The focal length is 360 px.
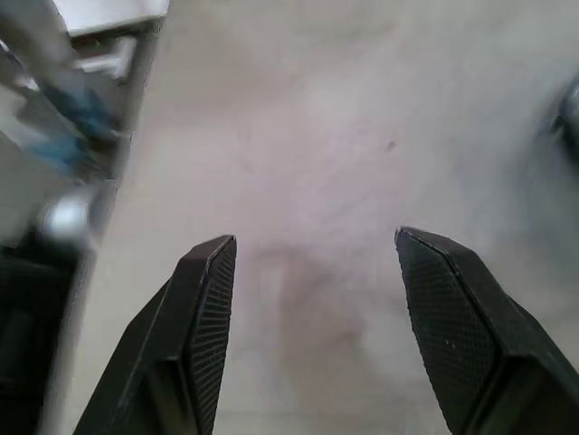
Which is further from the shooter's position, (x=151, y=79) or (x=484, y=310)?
(x=151, y=79)

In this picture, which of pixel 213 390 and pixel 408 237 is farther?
pixel 408 237

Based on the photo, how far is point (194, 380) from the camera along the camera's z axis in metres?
0.062

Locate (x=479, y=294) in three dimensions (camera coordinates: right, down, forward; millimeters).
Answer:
(36, 14, 65)

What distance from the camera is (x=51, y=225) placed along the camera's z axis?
0.293 metres

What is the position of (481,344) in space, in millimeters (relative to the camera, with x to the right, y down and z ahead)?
(34, 22, 62)

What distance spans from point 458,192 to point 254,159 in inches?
3.41

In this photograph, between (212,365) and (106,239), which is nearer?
(212,365)

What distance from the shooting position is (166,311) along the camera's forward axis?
6.6 centimetres

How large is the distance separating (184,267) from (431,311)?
55 millimetres

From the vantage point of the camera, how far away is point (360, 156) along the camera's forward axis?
15.5 centimetres

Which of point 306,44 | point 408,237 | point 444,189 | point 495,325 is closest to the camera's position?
point 495,325

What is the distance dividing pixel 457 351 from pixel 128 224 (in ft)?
0.452

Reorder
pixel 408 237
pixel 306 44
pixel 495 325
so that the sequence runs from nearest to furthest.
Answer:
pixel 495 325 < pixel 408 237 < pixel 306 44

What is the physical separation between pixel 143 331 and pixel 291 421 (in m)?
0.064

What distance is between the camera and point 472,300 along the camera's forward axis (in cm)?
6.5

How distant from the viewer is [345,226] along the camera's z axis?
0.140 m

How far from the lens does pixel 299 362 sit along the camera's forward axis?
0.379 ft

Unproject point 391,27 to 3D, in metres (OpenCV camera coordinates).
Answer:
(0.061, -0.107, 0.202)

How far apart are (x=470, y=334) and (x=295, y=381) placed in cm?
6.4

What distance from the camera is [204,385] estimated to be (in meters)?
0.067

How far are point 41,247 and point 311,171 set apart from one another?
24.5cm

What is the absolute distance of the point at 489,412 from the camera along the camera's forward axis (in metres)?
0.063
